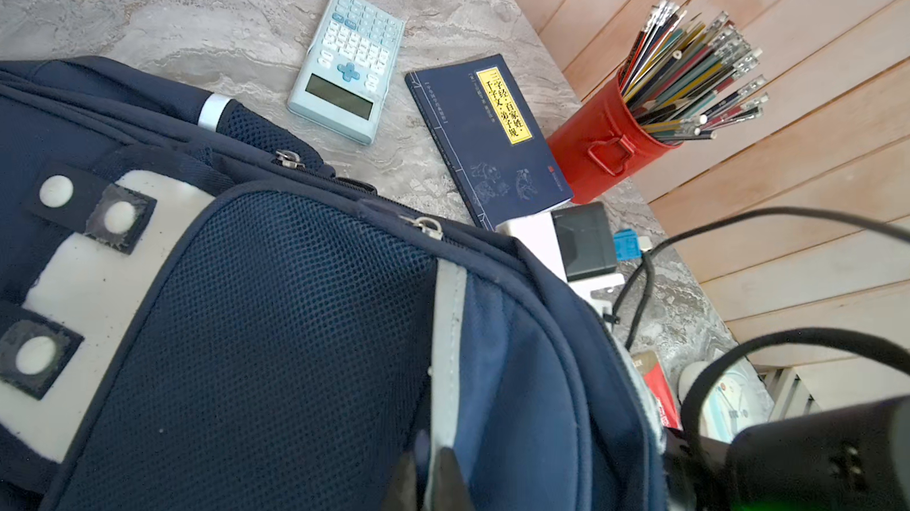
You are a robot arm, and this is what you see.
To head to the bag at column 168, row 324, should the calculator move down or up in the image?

down

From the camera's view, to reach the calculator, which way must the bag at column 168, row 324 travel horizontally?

right

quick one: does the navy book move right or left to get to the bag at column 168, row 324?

left

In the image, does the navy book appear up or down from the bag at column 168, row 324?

up

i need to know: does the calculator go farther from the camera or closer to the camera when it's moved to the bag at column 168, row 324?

closer

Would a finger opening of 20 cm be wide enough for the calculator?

Yes.

